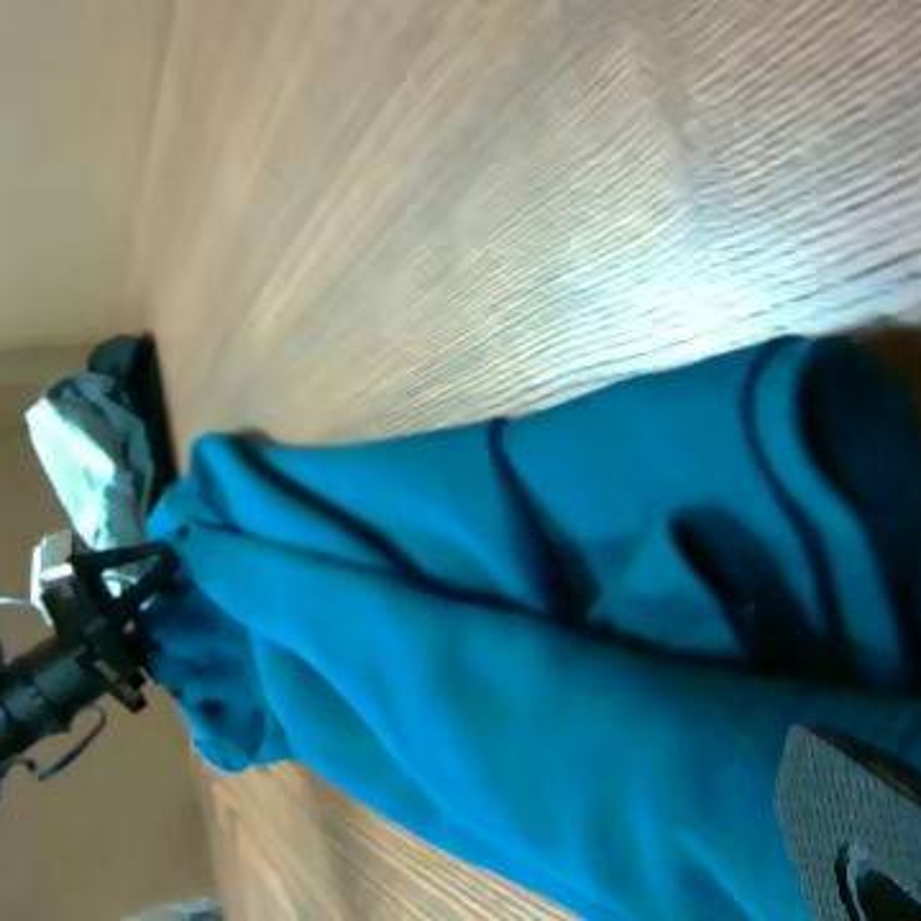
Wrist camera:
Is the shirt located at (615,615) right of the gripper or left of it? Right.
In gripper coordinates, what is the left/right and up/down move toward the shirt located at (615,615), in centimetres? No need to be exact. Right: 5 cm / down: 4 cm.
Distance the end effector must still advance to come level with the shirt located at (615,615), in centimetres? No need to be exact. 8 cm.
